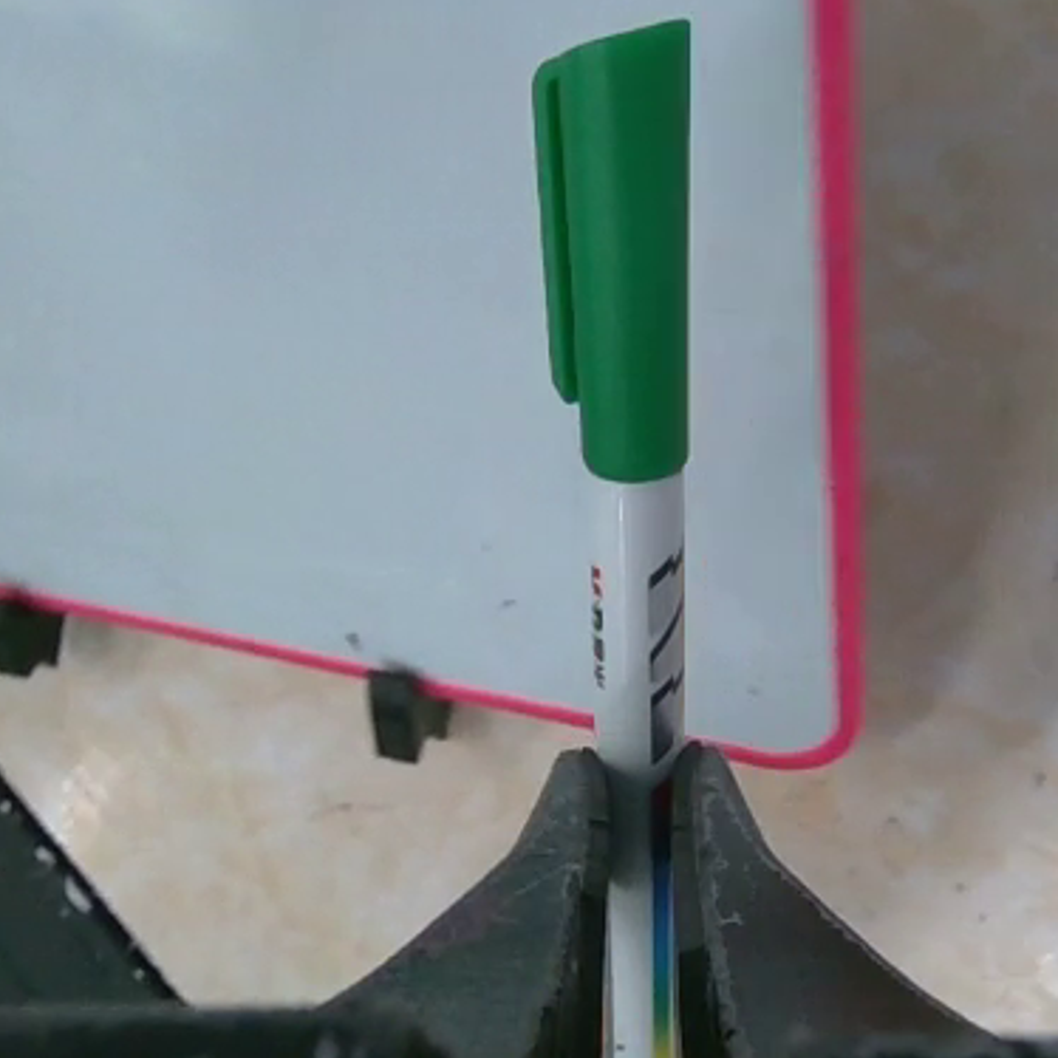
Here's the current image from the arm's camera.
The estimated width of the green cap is 0.013 meters.
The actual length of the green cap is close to 0.040 meters.
